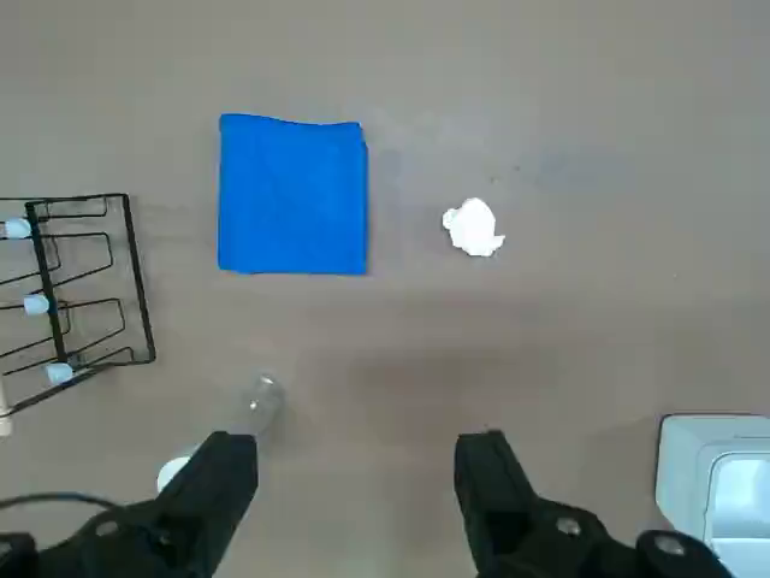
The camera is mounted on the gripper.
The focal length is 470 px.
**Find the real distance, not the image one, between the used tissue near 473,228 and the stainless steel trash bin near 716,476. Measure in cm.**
Looks like 39.3 cm.

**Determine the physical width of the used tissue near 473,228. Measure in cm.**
Something like 6.1 cm.

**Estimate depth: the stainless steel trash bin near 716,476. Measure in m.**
Looks like 0.516 m.

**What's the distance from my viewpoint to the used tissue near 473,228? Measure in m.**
Estimated at 0.585 m.

